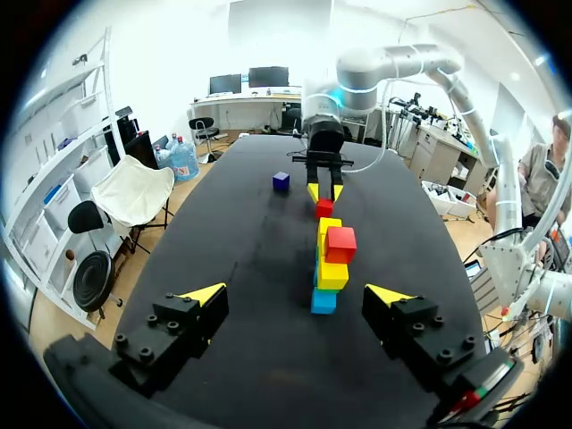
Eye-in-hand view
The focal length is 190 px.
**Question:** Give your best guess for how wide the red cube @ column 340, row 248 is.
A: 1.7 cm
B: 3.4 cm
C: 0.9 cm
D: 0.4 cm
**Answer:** B: 3.4 cm

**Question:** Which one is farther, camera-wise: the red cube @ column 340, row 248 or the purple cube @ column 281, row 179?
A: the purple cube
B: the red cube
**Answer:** A: the purple cube

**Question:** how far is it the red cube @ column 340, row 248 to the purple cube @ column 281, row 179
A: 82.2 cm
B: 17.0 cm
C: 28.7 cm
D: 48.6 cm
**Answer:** C: 28.7 cm

